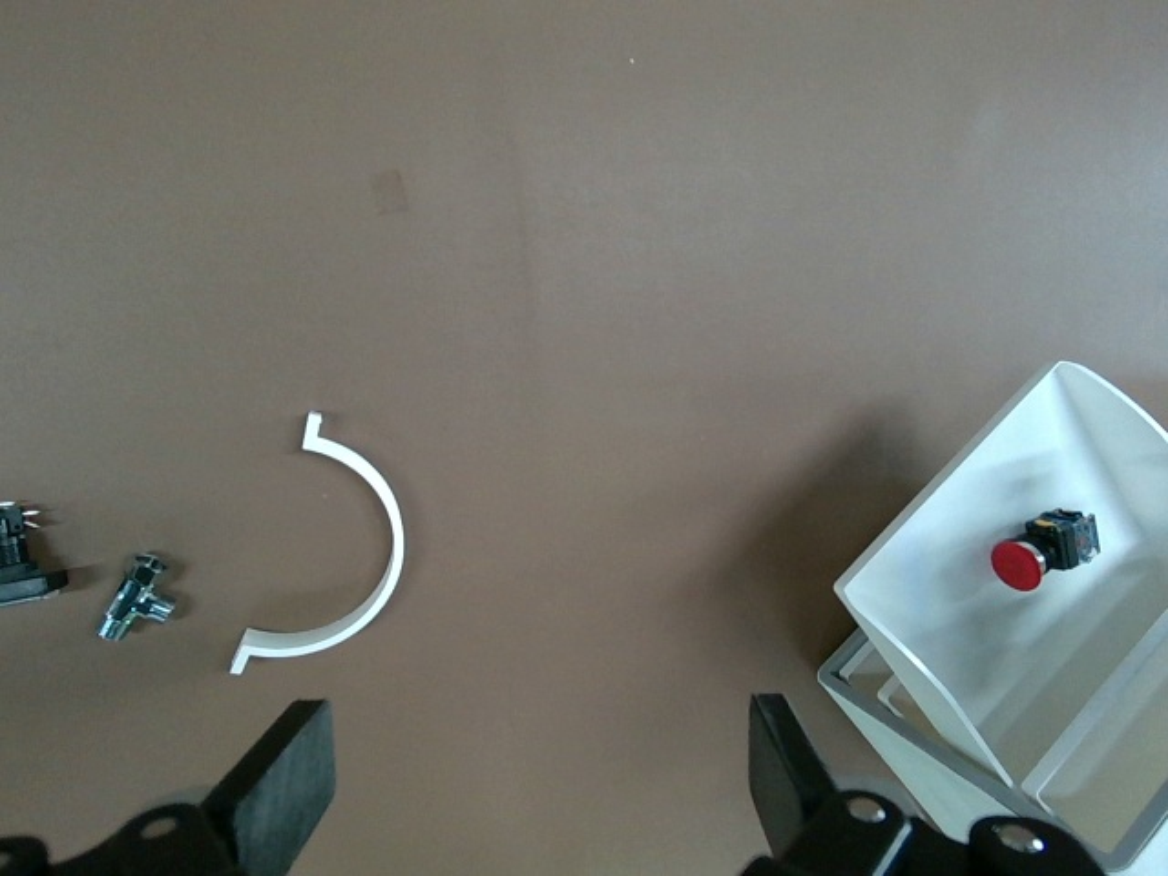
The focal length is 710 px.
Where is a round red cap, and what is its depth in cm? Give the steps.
Position in the image: (1019, 564)
Edge pixels: (1007, 583), (1027, 544)
Apparent size = sqrt((1027 - 1007)^2 + (583 - 544)^2) = 44 px
Actual size ≈ 3.3 cm
Distance from the camera = focal length * actual size / apparent size = 710 * 3.3 / 44 = 53.2 cm
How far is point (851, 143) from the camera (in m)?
0.614
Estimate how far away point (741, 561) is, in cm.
63.7
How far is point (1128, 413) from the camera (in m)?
0.517
